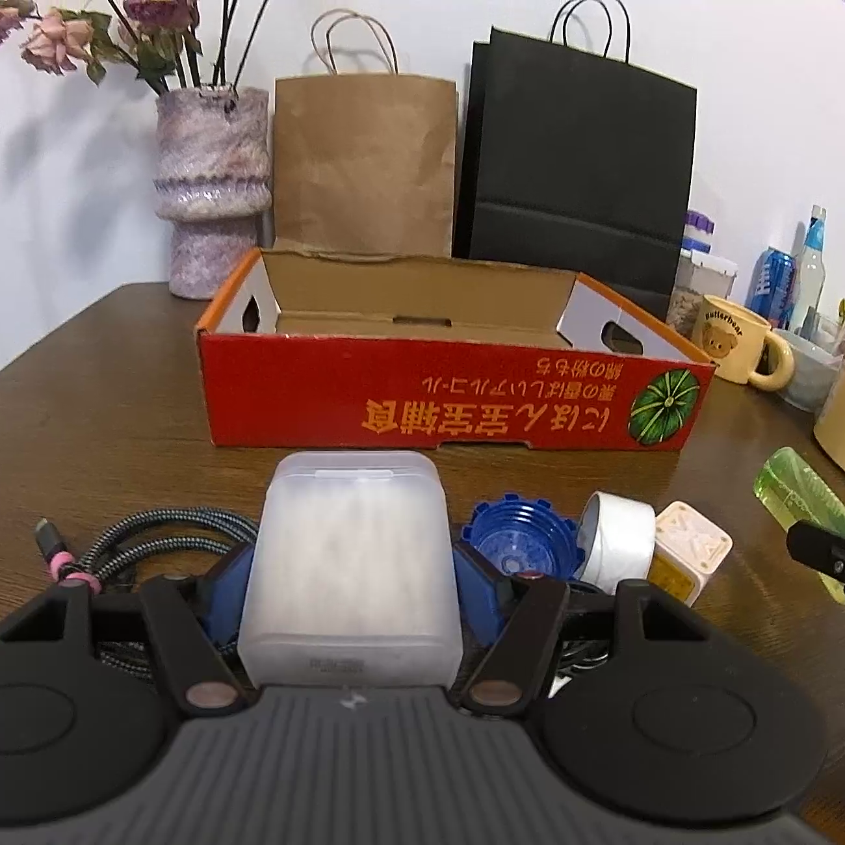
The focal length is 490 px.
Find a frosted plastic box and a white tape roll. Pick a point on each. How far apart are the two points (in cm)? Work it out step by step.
Frosted plastic box: pixel (352, 558), depth ≈ 11.9 cm
White tape roll: pixel (618, 540), depth ≈ 16.5 cm
Gap across the image ≈ 10.2 cm
Depth gap = 16.5 - 11.9 = 4.6 cm
Straight-line distance = √(gap across the image² + depth gap²) = √(10.2² + 4.6²) = 11.2 cm
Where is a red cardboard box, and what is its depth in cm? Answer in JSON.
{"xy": [424, 403], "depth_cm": 25.8}
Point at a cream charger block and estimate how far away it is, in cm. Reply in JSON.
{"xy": [689, 553], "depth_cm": 16.5}
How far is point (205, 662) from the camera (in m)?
0.067
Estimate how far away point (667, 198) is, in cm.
40.5
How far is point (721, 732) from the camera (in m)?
0.040
